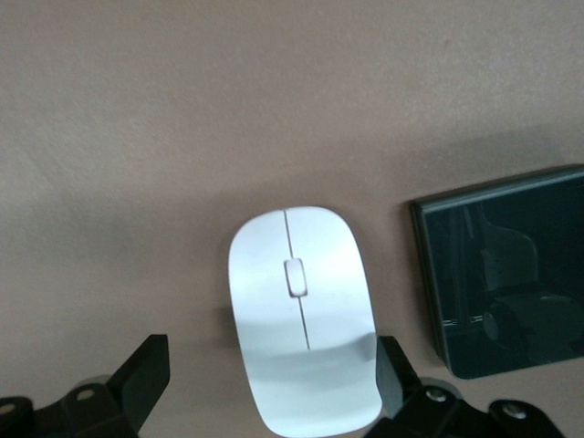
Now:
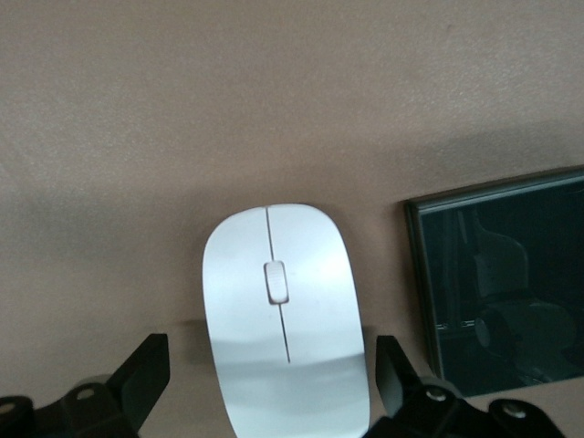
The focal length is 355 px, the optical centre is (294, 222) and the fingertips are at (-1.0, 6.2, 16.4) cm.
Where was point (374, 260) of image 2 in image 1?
[383, 256]
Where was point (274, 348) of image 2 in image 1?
[295, 336]
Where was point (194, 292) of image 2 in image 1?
[221, 288]
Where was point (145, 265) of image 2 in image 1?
[175, 265]
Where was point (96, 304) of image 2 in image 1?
[131, 301]
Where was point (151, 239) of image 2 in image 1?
[180, 241]
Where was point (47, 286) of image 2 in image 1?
[87, 285]
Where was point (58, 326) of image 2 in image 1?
[97, 322]
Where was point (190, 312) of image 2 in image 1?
[218, 306]
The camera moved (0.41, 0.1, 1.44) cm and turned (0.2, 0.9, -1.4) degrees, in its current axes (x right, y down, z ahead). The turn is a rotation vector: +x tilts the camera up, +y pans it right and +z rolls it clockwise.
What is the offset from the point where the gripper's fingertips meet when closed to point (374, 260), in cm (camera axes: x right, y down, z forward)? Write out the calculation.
Match in image 1: (383, 256)
Lens distortion: small
With the camera's turn undone = (383, 256) rotated by (-0.2, -0.9, 1.4) degrees = (376, 259)
Shift in x = 376 - 374 = 2 px, too small to triangulate
Estimated depth ≈ 14.7 cm
Right of the camera = (x - centre x) · depth / focal length = (374 - 294) · 14.7 / 355 = 3.3 cm
Down from the camera = (y - centre y) · depth / focal length = (260 - 222) · 14.7 / 355 = 1.6 cm
From the fingertips = (right, down, depth) - fingertips = (3.3, 1.6, 14.7) - (-1.0, 6.2, 16.4) = (4.3, -4.6, -1.7) cm
Would closing now pinch that exact spot? no
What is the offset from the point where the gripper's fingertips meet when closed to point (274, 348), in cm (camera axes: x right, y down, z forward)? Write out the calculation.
Match in image 1: (295, 336)
Lens distortion: small
With the camera's turn undone = (295, 336) rotated by (-0.2, -0.9, 1.4) degrees = (287, 337)
Shift in x = 287 - 274 = 13 px
Pixels from centre = 287 - 294 = -7 px
Depth = (focal length · move right - pixels from centre · move ahead) / shift = (355 · 0.41 - (-7) · 1.44) / 13 = (145.55 - (-10.08)) / 13 = 155.63 / 13 = 12.0 cm
Right of the camera = (x - centre x) · depth / focal length = (274 - 294) · 12.0 / 355 = -0.7 cm
Down from the camera = (y - centre y) · depth / focal length = (348 - 222) · 12.0 / 355 = 4.3 cm
From the fingertips = (right, down, depth) - fingertips = (-0.7, 4.3, 12.0) - (-1.0, 6.2, 16.4) = (0.3, -1.9, -4.4) cm
Would closing now pinch that exact spot? no
